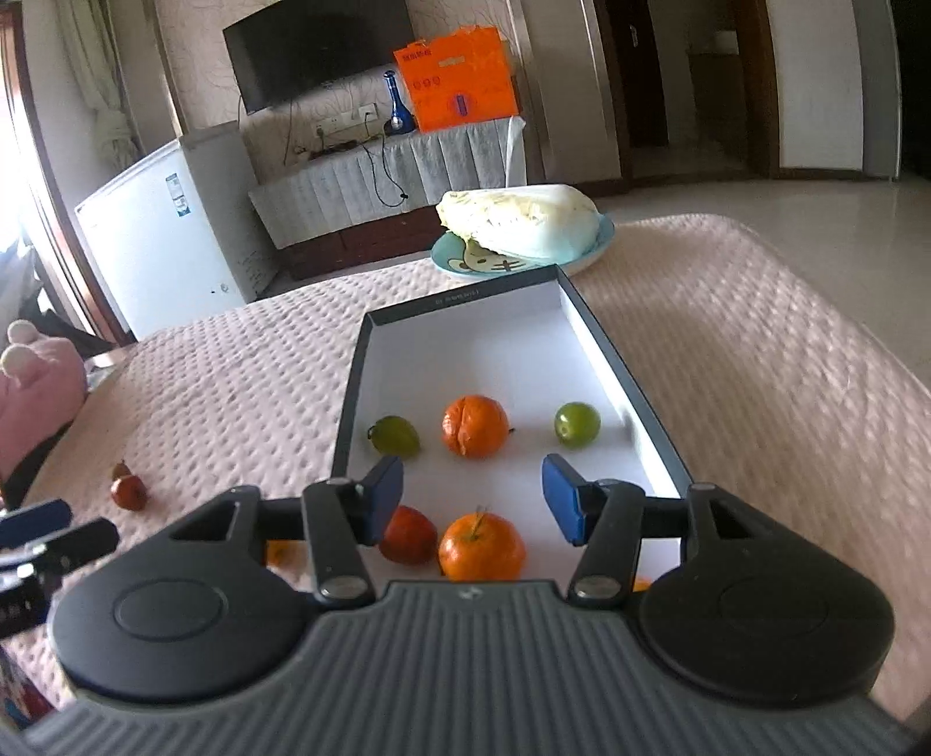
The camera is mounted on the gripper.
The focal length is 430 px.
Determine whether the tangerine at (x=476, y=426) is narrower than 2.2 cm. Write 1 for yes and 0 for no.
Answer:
0
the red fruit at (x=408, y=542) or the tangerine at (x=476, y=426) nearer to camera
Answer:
red fruit
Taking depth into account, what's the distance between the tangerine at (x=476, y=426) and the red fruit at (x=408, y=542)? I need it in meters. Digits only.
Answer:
0.081
